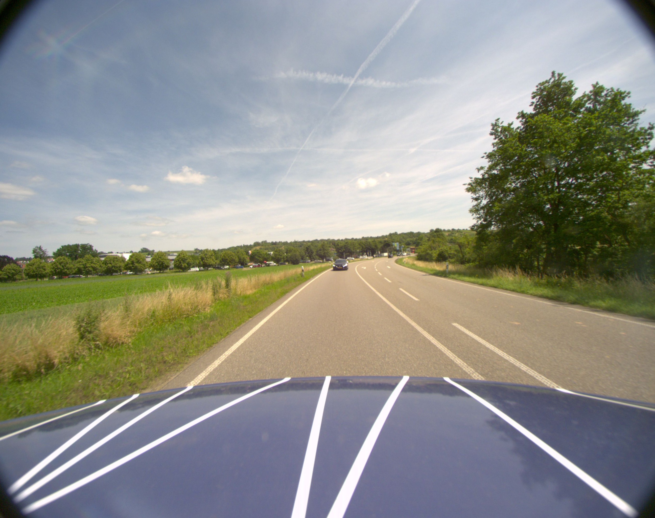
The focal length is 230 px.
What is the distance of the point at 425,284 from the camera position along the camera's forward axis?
43.3 feet

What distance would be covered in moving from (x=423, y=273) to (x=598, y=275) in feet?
34.5

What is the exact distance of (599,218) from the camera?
41.7ft

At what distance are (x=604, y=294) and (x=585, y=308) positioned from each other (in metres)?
2.19

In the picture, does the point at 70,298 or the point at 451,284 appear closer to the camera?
the point at 451,284

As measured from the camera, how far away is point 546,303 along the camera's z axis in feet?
24.7

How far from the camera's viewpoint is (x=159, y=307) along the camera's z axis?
21.0ft

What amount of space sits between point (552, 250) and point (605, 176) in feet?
17.3

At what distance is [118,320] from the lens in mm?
5771

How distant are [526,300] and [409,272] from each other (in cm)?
1435

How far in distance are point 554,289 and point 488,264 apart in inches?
690

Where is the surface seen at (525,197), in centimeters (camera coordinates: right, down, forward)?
(1216, -392, 1423)

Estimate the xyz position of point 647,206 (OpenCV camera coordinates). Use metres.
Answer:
(14.51, -2.53, 10.48)

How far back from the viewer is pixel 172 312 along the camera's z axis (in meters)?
5.70

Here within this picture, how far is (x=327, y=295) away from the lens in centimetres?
1028

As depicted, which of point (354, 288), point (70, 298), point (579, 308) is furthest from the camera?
point (70, 298)

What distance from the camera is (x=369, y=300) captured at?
890 cm

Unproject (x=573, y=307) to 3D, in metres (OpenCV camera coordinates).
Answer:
(7.09, 1.33, 6.67)

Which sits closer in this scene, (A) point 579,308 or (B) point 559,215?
(A) point 579,308

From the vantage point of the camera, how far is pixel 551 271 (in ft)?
52.8

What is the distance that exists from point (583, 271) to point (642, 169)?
6912mm

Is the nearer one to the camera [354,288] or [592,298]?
[592,298]

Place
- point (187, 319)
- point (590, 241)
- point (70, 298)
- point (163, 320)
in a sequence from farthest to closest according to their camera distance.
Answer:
point (70, 298) → point (590, 241) → point (187, 319) → point (163, 320)
